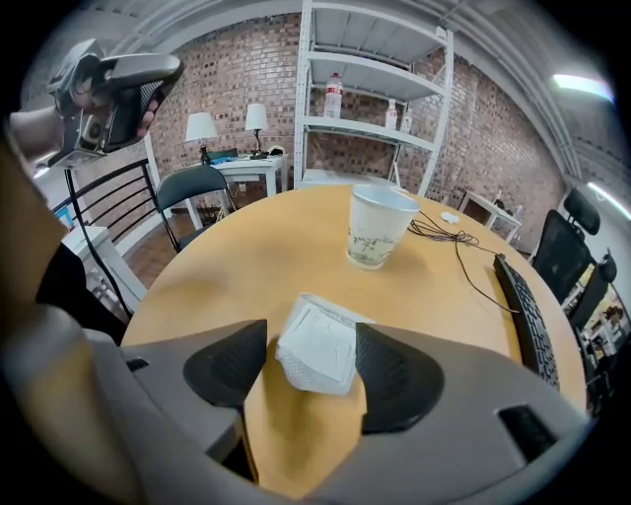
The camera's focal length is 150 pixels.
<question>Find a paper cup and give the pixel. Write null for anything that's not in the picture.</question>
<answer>column 378, row 227</answer>
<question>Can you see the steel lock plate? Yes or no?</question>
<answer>No.</answer>
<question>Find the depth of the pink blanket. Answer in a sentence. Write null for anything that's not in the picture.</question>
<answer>null</answer>
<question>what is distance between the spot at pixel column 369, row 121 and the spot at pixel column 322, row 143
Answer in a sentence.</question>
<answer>I get 501 millimetres.</answer>
